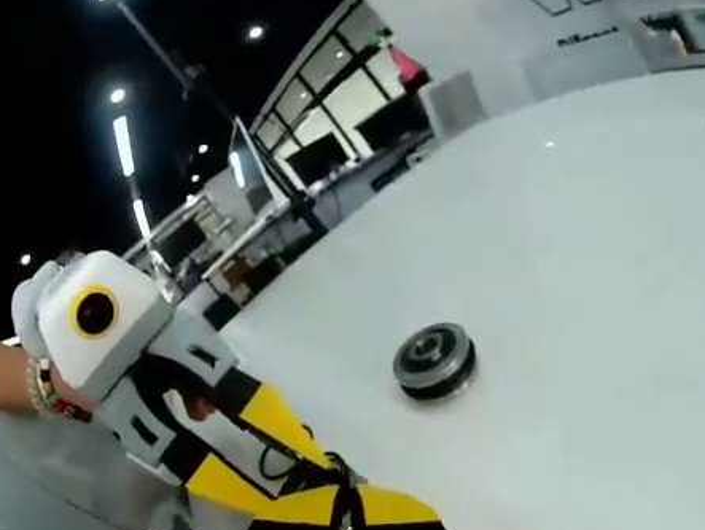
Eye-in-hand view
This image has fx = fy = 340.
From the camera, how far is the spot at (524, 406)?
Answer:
116 mm.
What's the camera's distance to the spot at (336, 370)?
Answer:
231 mm.
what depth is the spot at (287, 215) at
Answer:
790 mm.
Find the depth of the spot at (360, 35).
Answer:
2938 mm.
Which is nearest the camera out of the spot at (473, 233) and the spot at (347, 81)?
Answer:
The spot at (473, 233).
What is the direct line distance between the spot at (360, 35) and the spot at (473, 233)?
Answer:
3575 mm.
